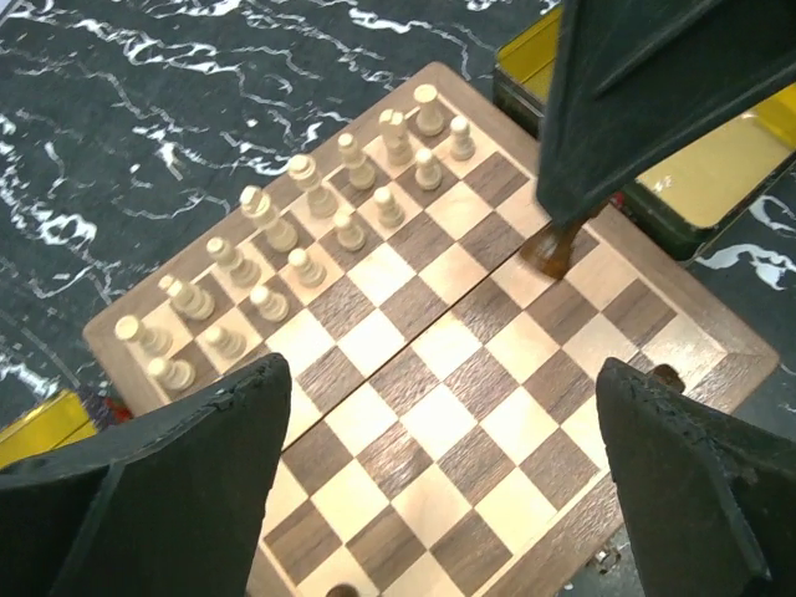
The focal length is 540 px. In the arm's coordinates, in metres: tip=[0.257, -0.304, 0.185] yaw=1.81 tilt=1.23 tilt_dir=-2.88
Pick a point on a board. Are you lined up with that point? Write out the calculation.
Board: at (443, 478)
Spot straight below the gripper: (461, 431)
Offset right in the image: about -0.010 m
Offset up in the image: about -0.024 m
Image right, in the arm's axes = (cos(yaw), sin(yaw)) = (cos(1.81), sin(1.81)) = (-0.237, 0.972)
Image up, in the arm's axes = (-sin(yaw), cos(yaw)) = (-0.972, -0.237)
Move = offset right * image right + offset up * image up = -0.010 * (-0.237, 0.972) + (-0.024) * (-0.972, -0.237) = (0.026, -0.004) m
Target = tip + move = (0.257, -0.304) + (0.026, -0.004) = (0.283, -0.308) m
Length of the move = sqrt(0.026^2 + (-0.004)^2) = 0.026 m
Lined up (within 0.02 m)? 0.026 >= 0.02, so no
